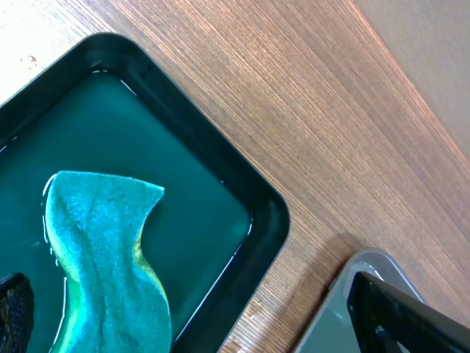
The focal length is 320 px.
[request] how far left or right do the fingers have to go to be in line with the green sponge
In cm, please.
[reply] left 5.3 cm
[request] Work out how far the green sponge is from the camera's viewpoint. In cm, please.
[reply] 18.6 cm
